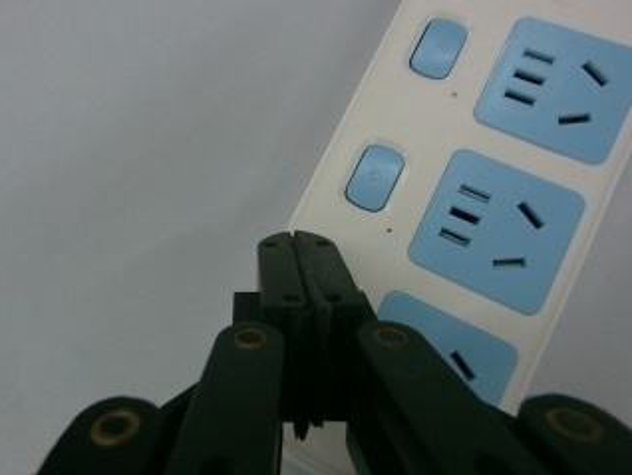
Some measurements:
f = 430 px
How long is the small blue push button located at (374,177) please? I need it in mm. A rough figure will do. roughly 19 mm
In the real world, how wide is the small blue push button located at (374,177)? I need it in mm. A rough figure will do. roughly 11 mm
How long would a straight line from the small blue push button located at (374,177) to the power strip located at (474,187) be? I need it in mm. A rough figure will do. roughly 26 mm
